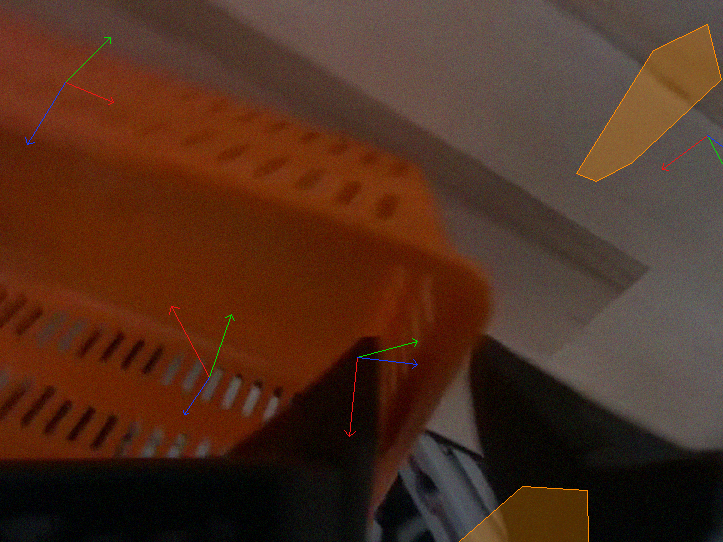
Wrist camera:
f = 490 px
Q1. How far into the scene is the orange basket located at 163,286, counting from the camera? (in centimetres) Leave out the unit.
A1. 15.2

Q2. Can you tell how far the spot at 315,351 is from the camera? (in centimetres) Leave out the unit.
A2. 15.6

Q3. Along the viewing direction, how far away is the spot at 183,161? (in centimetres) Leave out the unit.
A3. 7.7

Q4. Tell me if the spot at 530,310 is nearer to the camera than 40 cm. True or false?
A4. true

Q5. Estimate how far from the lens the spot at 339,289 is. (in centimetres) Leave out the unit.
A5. 14.2

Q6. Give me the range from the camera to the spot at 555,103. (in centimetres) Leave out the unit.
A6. 11.5

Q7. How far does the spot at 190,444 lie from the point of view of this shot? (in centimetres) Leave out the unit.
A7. 13.9

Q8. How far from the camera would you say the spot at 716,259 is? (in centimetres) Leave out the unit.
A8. 13.1

